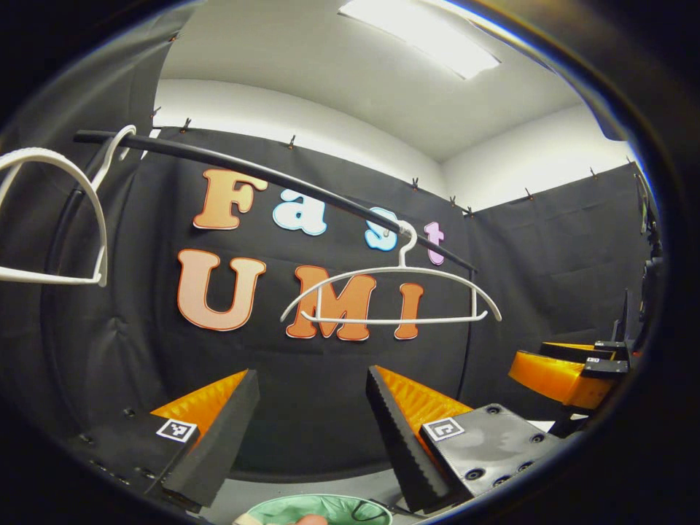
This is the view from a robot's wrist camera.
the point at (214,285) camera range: 28.4 inches
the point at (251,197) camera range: 33.7 inches
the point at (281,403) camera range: 26.9 inches
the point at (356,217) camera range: 41.7 inches
